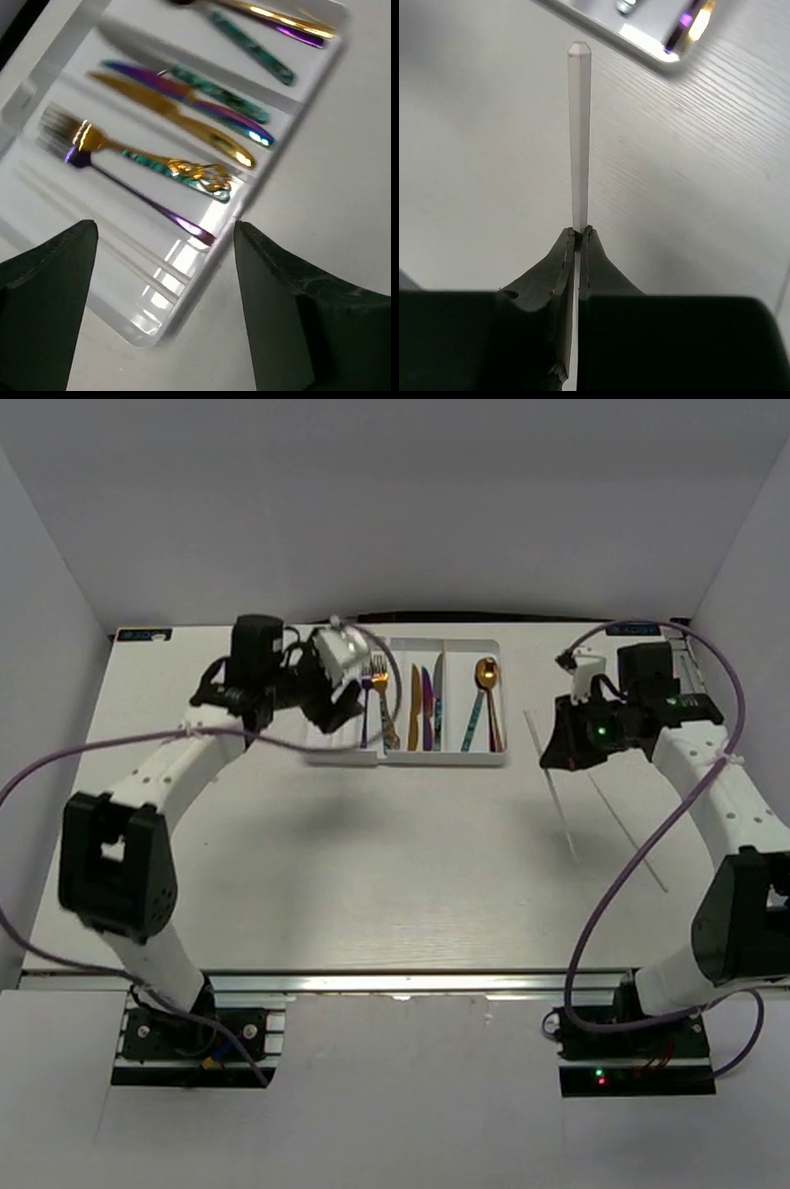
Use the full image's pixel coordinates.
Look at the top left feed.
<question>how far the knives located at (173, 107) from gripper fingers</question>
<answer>239 millimeters</answer>
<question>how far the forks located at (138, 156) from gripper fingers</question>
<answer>218 millimeters</answer>
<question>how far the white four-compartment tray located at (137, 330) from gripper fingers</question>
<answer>218 millimeters</answer>
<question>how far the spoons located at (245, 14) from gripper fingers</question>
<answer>314 millimeters</answer>
